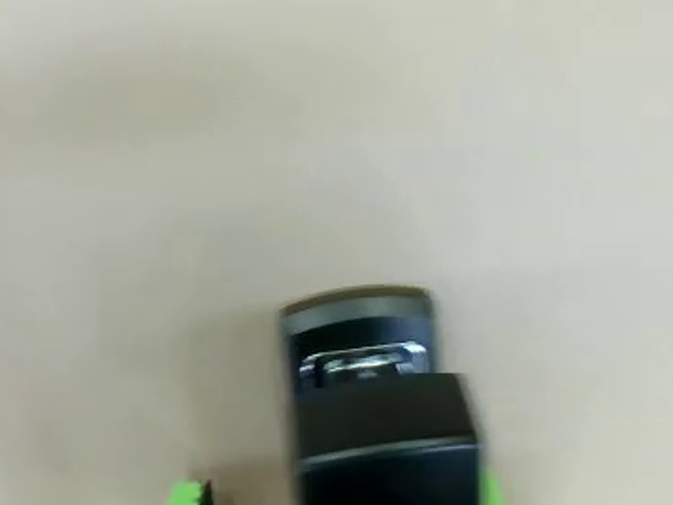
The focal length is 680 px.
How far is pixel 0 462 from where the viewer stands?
0.14 metres

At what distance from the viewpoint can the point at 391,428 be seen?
0.10 m

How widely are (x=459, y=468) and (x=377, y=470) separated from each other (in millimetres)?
12

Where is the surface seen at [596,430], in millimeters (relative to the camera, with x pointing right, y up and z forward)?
(63, -41, 151)

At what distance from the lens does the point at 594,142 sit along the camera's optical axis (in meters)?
0.14

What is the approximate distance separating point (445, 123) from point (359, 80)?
0.02 meters

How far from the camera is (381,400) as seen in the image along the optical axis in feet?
0.36

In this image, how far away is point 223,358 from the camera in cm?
14.5

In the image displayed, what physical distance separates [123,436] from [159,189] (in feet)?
0.18

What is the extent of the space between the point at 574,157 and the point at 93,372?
117mm

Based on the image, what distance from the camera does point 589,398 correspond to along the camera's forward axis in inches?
5.91

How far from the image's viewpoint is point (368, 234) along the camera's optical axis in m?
0.14

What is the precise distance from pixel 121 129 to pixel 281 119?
3.4cm

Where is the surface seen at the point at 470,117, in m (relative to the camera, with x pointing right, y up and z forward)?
(0.029, 0.029, 0.142)

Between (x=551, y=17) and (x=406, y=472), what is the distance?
0.10 m

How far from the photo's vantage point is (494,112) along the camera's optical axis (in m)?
0.14

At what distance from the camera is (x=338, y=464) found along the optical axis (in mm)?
98

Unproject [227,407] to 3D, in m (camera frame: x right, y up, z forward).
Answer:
(-0.024, -0.034, 0.146)
